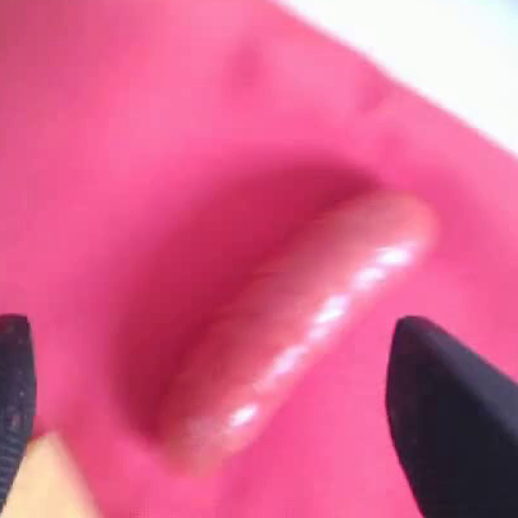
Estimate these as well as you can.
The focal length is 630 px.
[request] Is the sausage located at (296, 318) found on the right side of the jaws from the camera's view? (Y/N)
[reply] Y
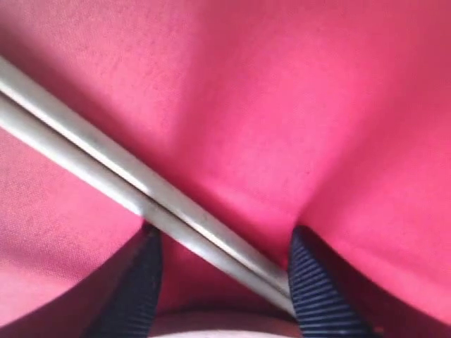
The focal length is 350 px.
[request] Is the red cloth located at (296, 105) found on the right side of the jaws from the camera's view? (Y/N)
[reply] Y
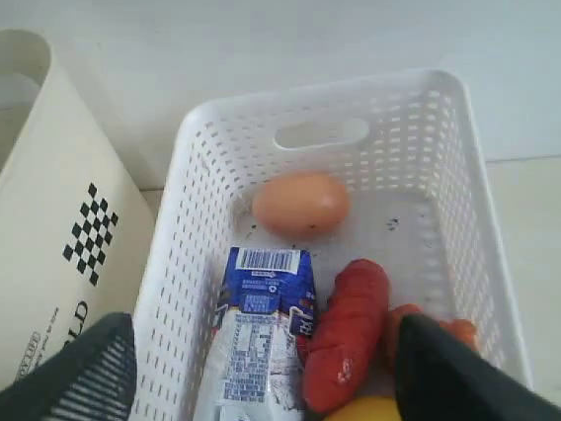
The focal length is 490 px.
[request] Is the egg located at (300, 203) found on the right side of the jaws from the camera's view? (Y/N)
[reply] Y
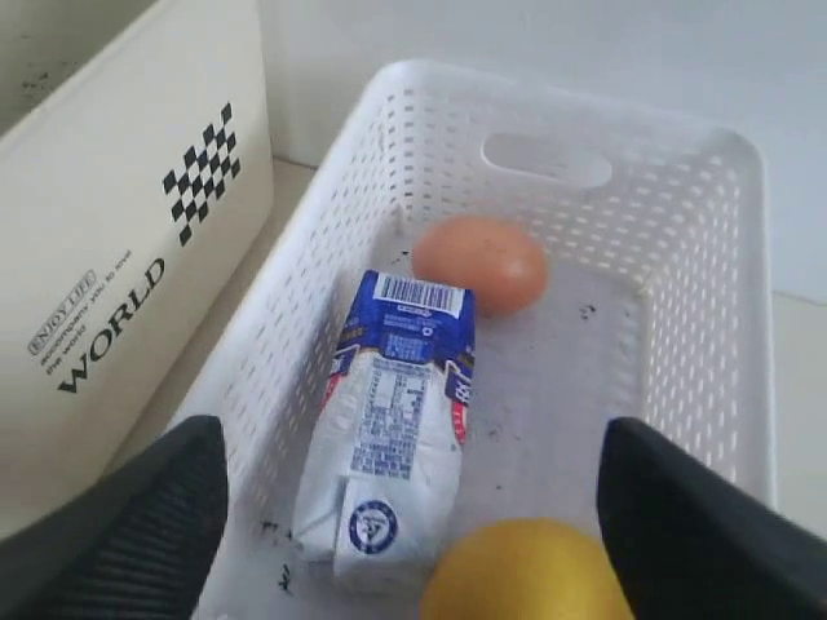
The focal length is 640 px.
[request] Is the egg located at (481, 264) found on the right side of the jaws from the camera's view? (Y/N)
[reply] Y
